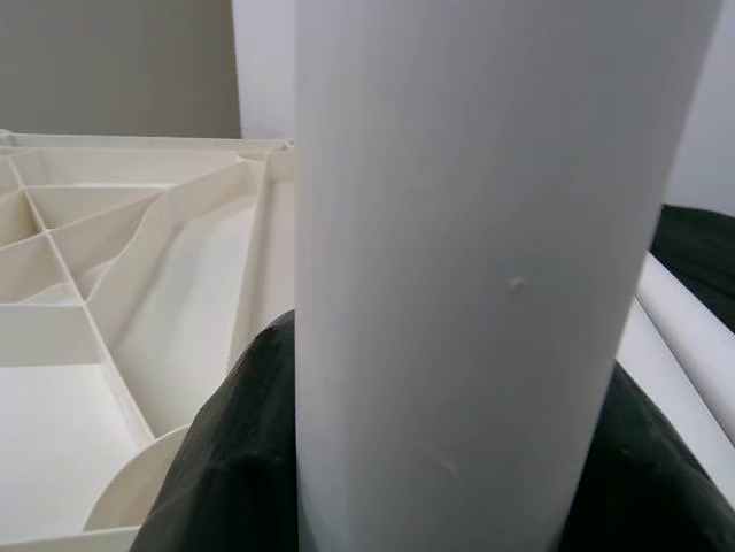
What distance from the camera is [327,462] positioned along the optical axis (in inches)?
2.22

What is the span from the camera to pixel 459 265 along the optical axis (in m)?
0.051

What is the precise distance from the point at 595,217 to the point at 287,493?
1.96 inches

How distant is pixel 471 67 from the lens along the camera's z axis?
0.043 meters

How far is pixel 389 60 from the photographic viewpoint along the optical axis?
0.045 metres

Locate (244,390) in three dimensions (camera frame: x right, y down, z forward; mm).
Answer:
(-17, 17, 64)

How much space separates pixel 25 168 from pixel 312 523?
41.2cm

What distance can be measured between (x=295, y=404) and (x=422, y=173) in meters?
0.034

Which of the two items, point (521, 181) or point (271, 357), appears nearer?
point (521, 181)

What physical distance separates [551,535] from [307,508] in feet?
0.106

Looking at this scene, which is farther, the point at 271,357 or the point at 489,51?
the point at 271,357

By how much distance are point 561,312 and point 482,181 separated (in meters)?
0.019

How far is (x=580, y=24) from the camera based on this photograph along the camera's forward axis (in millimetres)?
43

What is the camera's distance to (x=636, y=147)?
0.160 feet

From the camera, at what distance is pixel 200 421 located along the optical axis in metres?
0.063

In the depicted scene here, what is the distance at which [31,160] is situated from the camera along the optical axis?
0.361m

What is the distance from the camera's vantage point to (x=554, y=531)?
0.060m

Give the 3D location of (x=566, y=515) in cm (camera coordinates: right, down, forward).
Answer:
(2.7, 3.3, 6.1)

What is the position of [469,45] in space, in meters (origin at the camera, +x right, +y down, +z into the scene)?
(0.010, -0.021, 0.043)

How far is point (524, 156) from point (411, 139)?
0.038ft
